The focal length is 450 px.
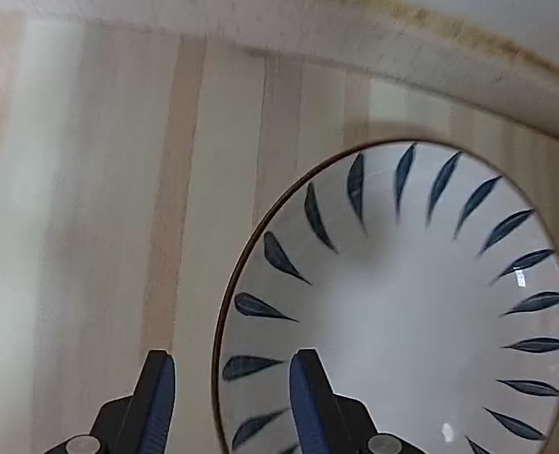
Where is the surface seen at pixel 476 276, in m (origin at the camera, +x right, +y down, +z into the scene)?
(0.100, 0.024, 0.208)

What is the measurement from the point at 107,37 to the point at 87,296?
0.370 feet

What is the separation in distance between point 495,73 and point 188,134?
176mm

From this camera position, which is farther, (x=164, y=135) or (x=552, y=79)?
(x=552, y=79)

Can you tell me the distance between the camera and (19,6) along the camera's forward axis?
163 mm

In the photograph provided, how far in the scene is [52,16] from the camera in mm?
167

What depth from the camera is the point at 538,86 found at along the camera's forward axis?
0.23 metres

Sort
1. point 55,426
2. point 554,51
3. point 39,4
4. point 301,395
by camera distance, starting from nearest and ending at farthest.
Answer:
point 301,395 < point 55,426 < point 39,4 < point 554,51

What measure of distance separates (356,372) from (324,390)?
9.5 cm

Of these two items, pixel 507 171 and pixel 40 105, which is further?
pixel 507 171

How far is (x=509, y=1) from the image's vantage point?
7.42 inches

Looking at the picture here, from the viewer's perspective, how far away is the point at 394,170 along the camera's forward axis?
0.627ft

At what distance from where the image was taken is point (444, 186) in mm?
199

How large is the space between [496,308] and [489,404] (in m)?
0.05

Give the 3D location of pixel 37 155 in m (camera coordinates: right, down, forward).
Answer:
(-0.096, -0.030, 0.158)

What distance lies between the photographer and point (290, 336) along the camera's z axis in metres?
0.17

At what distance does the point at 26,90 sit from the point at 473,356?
241 millimetres

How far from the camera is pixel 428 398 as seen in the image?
0.19m

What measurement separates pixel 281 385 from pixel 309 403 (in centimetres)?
8.1

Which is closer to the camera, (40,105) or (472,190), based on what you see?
(40,105)

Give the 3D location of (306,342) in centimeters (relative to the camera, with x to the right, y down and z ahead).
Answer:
(1.1, 4.7, 17.6)

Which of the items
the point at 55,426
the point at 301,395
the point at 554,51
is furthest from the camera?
the point at 554,51

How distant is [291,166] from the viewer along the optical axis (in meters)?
0.19
